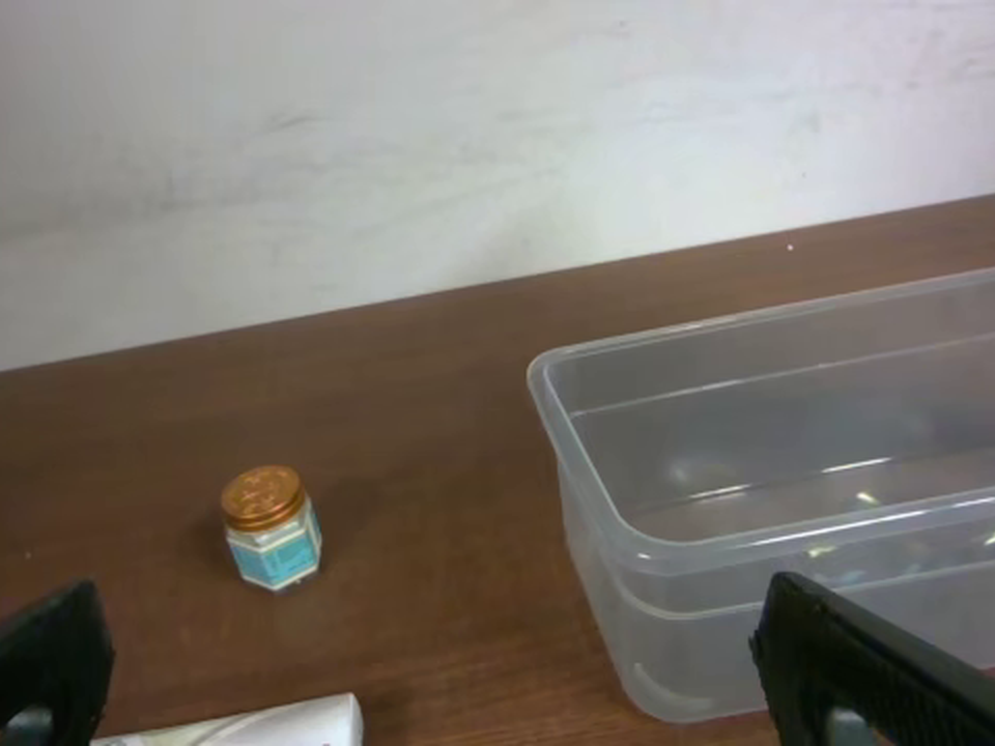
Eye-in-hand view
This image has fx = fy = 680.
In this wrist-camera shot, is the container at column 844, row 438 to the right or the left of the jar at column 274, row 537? right
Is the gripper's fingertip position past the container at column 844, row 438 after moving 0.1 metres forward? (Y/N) N
